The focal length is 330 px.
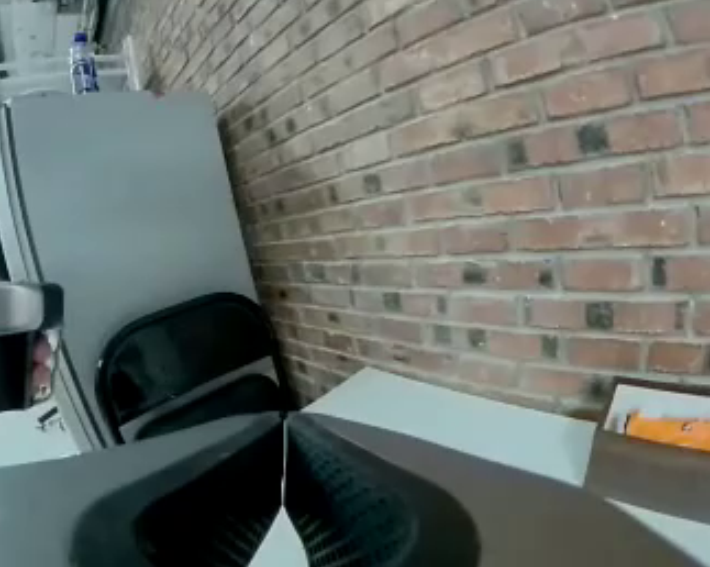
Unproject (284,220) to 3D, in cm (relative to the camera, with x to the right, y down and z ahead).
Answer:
(-17.9, -16.1, 82.6)

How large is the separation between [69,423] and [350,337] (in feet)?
2.187

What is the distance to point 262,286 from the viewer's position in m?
0.999

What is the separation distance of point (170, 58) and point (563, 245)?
136.1 centimetres

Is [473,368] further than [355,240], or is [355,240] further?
[355,240]

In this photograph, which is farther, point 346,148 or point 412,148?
point 346,148

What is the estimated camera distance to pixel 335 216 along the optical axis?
2.330 ft

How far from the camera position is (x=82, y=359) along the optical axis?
0.545 meters

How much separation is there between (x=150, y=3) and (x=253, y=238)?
117.8 centimetres

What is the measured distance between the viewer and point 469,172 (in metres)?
0.500

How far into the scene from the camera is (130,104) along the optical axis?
0.589 meters

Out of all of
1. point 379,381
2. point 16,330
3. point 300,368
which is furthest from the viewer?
point 300,368

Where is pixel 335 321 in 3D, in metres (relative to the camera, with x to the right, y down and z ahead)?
(-0.048, 0.096, 0.822)

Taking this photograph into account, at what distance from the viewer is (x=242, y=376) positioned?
2.654ft

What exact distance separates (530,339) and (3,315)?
62.0cm

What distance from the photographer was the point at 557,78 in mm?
371

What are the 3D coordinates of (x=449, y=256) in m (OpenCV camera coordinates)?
(0.163, -0.046, 0.571)

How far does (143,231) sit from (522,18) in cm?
80.0

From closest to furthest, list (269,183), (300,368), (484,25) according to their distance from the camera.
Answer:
(484,25)
(269,183)
(300,368)

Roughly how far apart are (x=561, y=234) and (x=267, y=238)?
709 mm

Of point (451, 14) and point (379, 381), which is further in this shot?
point (379, 381)

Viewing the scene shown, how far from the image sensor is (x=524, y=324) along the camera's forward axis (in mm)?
521

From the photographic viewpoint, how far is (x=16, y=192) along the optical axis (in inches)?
16.98
